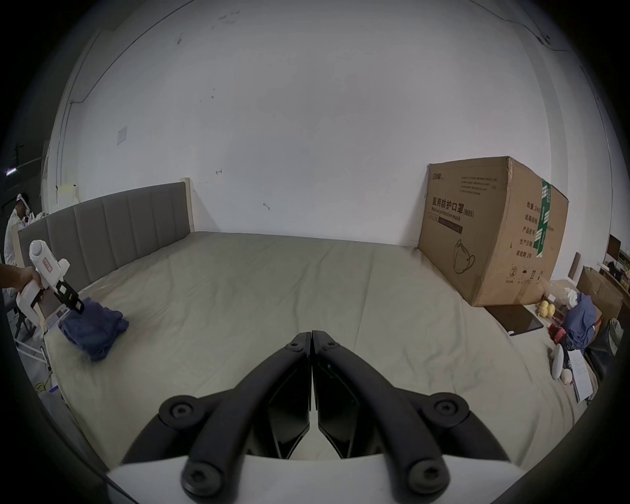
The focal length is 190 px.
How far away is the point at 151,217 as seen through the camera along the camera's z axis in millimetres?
763

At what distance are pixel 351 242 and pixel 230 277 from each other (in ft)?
2.170

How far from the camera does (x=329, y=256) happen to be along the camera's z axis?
2.673 feet

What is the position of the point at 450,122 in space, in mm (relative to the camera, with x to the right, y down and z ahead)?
(797, -762, 724)

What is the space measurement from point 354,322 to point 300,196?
78.8cm

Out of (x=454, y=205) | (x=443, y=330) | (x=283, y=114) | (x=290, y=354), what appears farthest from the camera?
(x=283, y=114)

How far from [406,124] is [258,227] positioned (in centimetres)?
106.5

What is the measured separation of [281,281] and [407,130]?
3.298ft

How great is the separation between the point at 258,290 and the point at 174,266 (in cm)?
42.5

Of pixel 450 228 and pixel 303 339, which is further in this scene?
pixel 450 228

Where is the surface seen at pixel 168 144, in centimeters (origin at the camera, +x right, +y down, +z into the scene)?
(-109.3, -80.8, 95.4)

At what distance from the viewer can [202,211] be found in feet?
3.668

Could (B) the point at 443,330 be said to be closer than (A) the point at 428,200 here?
Yes

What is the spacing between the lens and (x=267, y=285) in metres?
0.564

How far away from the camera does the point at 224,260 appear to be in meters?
0.722

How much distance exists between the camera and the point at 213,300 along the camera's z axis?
1.544ft

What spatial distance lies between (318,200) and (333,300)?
0.659m

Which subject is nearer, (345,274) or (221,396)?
(221,396)

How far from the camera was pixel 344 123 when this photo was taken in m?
0.843

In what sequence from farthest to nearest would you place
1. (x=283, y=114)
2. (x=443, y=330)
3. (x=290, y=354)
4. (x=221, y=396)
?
(x=283, y=114) → (x=443, y=330) → (x=290, y=354) → (x=221, y=396)

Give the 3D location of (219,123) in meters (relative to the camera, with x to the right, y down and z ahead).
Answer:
(-0.603, -0.816, 0.892)

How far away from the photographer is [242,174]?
1.005 meters

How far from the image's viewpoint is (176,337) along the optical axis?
321mm
